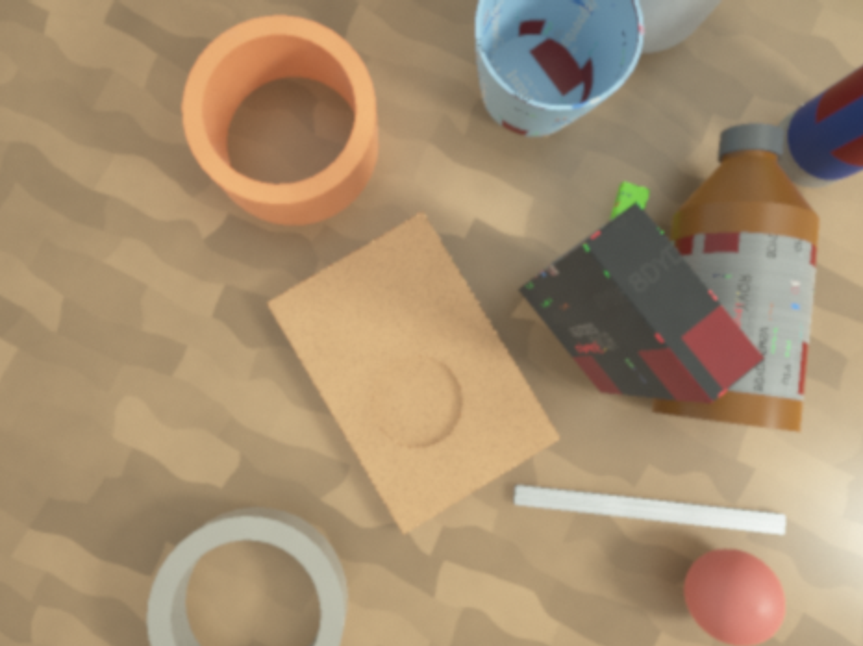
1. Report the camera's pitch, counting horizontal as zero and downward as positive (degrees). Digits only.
85
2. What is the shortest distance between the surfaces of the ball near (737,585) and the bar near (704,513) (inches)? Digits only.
0.5
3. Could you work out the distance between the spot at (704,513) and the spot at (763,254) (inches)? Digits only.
5.7
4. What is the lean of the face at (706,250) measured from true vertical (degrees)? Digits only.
39
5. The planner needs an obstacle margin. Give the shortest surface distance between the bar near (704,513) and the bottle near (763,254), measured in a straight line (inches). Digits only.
1.9
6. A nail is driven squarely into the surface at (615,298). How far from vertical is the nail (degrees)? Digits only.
89
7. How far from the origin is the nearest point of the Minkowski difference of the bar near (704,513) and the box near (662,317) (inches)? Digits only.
2.2
